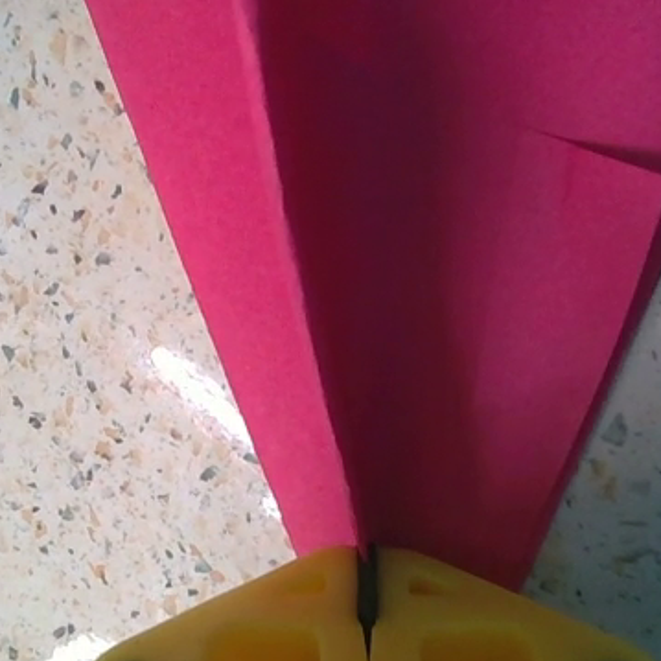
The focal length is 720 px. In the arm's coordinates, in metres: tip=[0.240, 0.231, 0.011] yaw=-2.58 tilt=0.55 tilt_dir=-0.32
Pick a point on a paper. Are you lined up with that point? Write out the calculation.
Paper: pixel (428, 100)
Going straight down, the gripper lands at: (382, 575)
Error right in the picture ≈ 0.008 m
Error up in the picture ≈ 0.061 m
Picture right, in the arm's axes = (cos(yaw), sin(yaw)) = (cos(-2.58), sin(-2.58)) = (-0.846, -0.533)
Picture up, in the arm's axes = (-sin(yaw), cos(yaw)) = (0.533, -0.846)
Move = error right · picture right + error up · picture up = 0.008 · (-0.846, -0.533) + 0.061 · (0.533, -0.846) = (0.026, -0.056) m
Goal = tip + move = (0.240, 0.231) + (0.026, -0.056) = (0.266, 0.175) m
Distance to move = √(0.026² + (-0.056)²) = 0.062 m
Lined up (within 0.02 m)? 0.062 ≥ 0.02, so no
